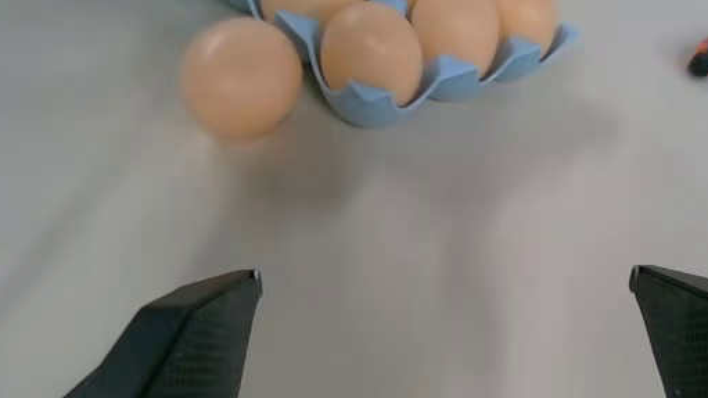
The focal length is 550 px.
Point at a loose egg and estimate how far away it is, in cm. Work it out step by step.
Position in the image: (240, 78)
Opposite edges: (189, 110), (291, 48)
Apparent size = sqrt((291 - 189)^2 + (110 - 48)^2) = 119 px
Physical size ≈ 4.3 cm
Distance from the camera = focal length * physical size / apparent size = 550 * 4.3 / 119 = 19.9 cm
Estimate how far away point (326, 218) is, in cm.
20.8
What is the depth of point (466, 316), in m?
0.194
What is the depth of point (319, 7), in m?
0.230
